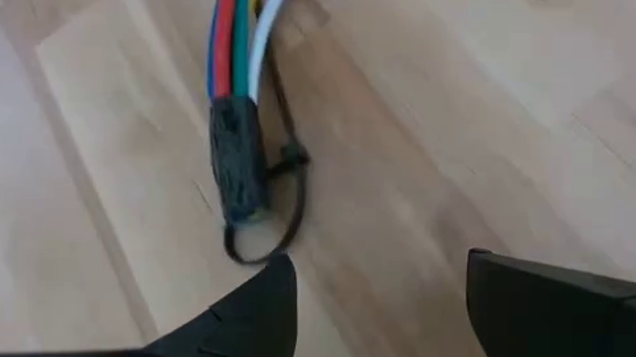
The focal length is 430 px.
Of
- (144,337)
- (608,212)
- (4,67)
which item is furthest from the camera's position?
(4,67)

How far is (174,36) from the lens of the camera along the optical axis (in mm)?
168

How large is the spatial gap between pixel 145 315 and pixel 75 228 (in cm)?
4.5

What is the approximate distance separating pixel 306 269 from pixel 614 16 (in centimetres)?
11.7

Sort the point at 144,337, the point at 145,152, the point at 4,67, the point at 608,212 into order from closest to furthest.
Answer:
the point at 608,212
the point at 144,337
the point at 145,152
the point at 4,67

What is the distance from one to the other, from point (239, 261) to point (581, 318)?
96 millimetres

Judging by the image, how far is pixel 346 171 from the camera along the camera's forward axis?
133 mm

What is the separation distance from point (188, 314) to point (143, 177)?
0.052 metres

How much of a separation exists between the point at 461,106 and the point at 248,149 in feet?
0.214

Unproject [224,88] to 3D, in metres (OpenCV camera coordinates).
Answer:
(-0.029, -0.028, 0.135)

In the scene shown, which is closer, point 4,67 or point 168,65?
point 168,65

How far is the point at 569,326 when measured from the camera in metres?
0.066

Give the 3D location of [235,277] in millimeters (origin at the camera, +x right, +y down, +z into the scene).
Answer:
(-26, 31, 134)

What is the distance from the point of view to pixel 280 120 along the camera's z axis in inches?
5.69

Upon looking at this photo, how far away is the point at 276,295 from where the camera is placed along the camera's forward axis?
0.079m

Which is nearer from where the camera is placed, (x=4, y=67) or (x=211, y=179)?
(x=211, y=179)

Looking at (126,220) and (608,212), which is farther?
(126,220)

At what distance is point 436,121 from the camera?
0.421ft

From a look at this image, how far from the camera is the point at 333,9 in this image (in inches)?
5.92

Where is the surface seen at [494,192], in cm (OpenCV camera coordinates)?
(5.0, 0.4, 11.8)

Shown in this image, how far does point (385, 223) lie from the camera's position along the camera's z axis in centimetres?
12.4

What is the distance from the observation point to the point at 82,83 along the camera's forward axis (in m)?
0.176

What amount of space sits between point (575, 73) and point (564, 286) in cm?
7.6
